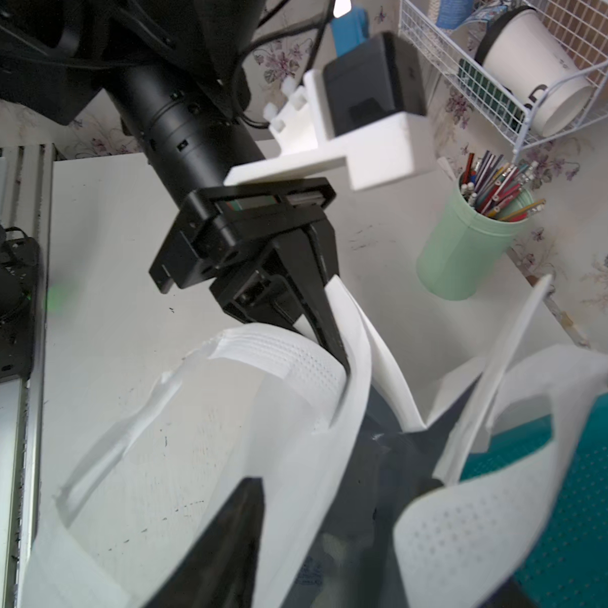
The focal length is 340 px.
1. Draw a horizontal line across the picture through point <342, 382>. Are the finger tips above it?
No.
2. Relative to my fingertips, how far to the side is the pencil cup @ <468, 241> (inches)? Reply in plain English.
For the fingers to line up with the pencil cup @ <468, 241>, the hand should shift 6.7 inches right.
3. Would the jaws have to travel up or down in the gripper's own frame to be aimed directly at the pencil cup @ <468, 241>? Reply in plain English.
In the tool frame, the vertical direction toward the pencil cup @ <468, 241> is down.
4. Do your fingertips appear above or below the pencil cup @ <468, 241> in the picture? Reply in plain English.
In the picture, the fingertips are below the pencil cup @ <468, 241>.
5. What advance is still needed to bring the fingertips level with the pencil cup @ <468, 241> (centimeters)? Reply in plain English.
Projected onto the approach axis, the distance from the fingertips to the pencil cup @ <468, 241> comes to 37.1 centimeters.
